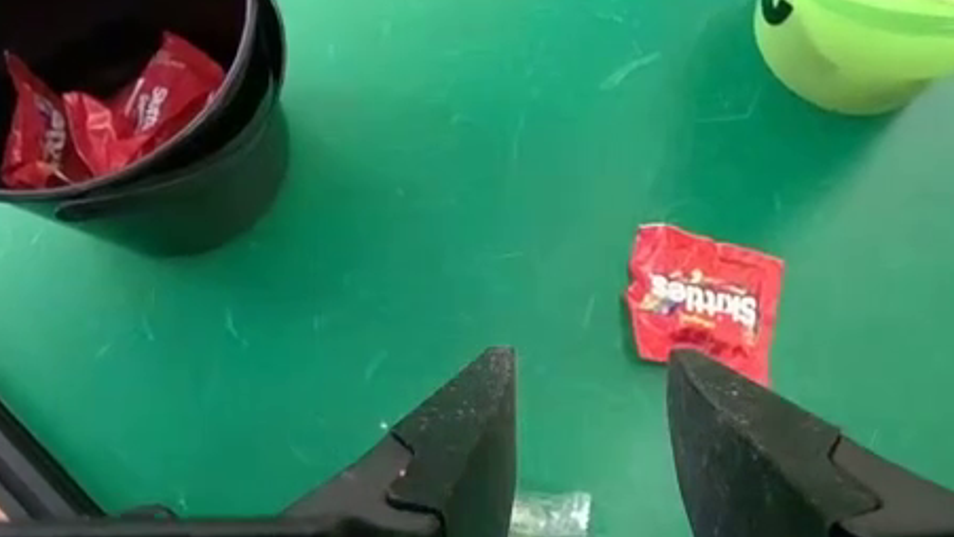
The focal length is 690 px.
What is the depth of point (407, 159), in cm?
36.8
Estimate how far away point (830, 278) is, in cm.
36.2
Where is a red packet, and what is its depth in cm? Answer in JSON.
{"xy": [703, 294], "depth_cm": 34.4}
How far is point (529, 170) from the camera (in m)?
0.370
